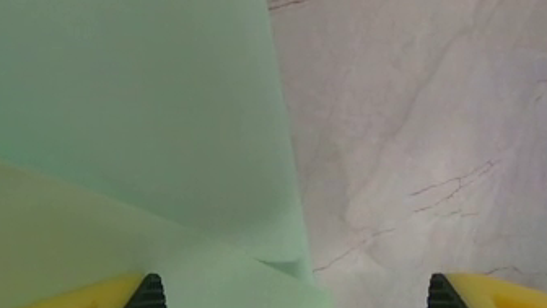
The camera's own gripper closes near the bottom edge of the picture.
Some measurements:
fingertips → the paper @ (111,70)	0.04 m.
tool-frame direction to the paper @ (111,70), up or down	Up.
